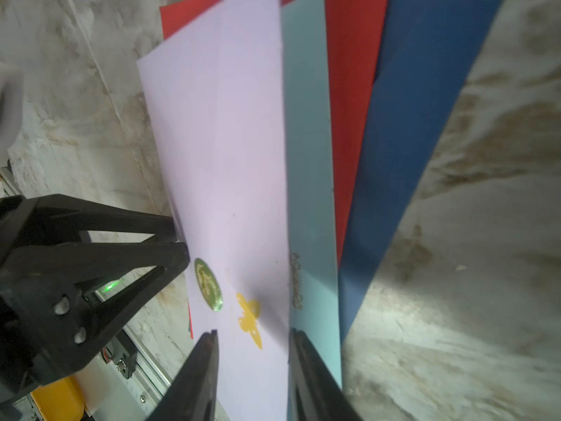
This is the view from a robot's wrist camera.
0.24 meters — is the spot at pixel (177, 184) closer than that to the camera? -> Yes
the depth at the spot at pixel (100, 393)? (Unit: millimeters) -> Somewhere near 432 millimeters.
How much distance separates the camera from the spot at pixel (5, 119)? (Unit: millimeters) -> About 88 millimeters.
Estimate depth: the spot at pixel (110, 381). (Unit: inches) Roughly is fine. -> The depth is 15 inches.
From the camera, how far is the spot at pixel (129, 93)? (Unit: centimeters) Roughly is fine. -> 15 centimeters, roughly.
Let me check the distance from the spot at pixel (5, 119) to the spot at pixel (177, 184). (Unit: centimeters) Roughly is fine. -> Close to 8 centimeters.
